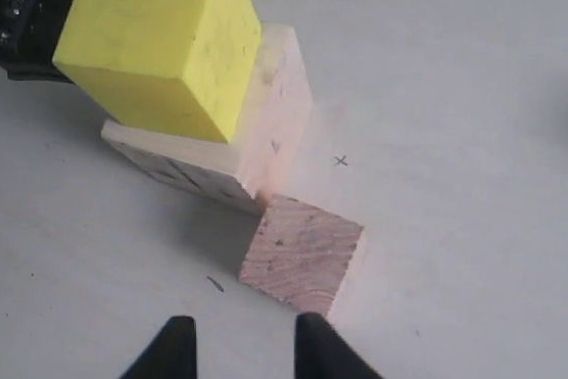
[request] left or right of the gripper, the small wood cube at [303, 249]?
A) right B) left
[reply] A
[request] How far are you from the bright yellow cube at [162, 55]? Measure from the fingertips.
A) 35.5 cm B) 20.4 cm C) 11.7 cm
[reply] C
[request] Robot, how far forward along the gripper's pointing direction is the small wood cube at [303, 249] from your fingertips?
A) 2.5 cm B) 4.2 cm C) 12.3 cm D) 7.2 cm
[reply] C
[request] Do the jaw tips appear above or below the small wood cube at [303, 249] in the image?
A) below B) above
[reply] A
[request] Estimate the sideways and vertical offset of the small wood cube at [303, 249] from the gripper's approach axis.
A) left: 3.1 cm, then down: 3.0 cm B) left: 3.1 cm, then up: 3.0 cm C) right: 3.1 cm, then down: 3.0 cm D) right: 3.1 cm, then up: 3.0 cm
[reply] C
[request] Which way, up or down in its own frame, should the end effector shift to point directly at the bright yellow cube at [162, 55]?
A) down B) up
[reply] B
